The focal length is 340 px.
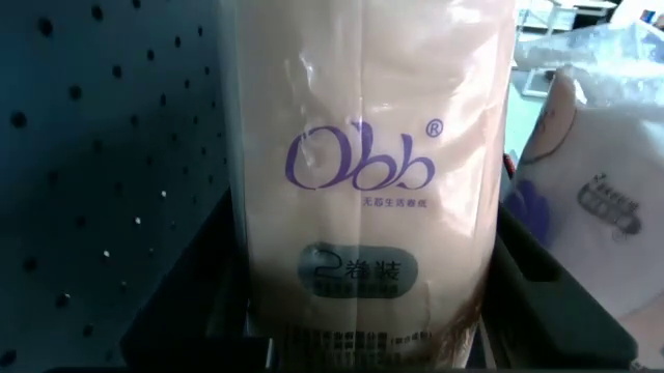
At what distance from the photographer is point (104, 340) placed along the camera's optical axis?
195 mm

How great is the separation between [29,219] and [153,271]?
0.091 meters

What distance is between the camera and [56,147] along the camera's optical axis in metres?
0.157

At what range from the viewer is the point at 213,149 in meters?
0.286

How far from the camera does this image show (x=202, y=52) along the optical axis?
25.7 cm

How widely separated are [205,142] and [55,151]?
4.83 inches

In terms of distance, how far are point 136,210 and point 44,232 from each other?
0.056 meters

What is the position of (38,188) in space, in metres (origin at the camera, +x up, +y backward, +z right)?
(0.002, -0.152, -0.129)

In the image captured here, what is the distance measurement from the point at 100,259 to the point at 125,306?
3.9cm

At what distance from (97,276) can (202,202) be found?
0.103m

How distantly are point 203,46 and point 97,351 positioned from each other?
0.692 feet

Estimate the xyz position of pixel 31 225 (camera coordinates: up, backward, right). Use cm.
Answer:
(-1.4, -15.0, -13.1)

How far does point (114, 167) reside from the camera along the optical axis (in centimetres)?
19.1

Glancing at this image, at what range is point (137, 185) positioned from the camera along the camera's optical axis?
209mm

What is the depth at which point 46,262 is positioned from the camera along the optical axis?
0.159 m

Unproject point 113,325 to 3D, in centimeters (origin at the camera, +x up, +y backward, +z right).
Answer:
(-7.8, -20.1, -12.7)

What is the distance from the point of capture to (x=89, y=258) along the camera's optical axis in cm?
18.1

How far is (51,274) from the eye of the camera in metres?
0.162
